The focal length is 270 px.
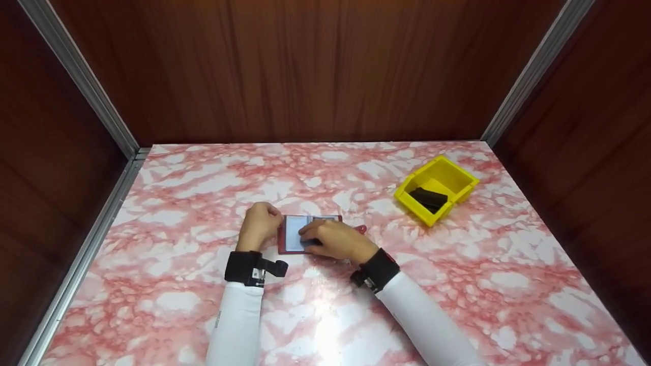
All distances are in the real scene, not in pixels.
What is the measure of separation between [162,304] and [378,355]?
43.3 cm

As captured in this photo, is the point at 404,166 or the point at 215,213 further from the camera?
the point at 404,166

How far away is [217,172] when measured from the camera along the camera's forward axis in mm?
774

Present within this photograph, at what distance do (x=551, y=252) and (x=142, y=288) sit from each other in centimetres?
93.7

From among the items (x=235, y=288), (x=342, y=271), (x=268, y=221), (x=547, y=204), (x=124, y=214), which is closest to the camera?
(x=235, y=288)

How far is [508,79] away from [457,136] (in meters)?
0.221

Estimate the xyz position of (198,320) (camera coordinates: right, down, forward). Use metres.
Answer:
(-0.236, 0.262, 0.520)

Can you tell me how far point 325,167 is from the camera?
2.642 feet

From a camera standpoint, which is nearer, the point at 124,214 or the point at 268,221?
the point at 268,221

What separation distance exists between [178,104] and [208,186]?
0.261 metres

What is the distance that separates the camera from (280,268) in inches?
20.17

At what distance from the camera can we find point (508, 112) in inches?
33.53

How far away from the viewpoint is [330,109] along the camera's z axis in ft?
2.692

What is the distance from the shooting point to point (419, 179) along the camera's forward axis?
2.515 ft

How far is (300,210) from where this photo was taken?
27.33 inches

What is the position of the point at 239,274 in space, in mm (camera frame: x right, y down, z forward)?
(-140, 155, 465)

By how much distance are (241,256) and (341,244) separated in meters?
0.193

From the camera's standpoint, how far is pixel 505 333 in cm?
52.7

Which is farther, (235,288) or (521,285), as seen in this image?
(521,285)

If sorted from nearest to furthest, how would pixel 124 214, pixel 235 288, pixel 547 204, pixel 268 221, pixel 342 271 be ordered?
1. pixel 235 288
2. pixel 268 221
3. pixel 342 271
4. pixel 124 214
5. pixel 547 204

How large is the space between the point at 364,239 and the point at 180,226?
0.446 m

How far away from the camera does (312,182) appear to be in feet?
2.503

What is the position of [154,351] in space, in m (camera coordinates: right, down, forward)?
(-0.300, 0.300, 0.484)
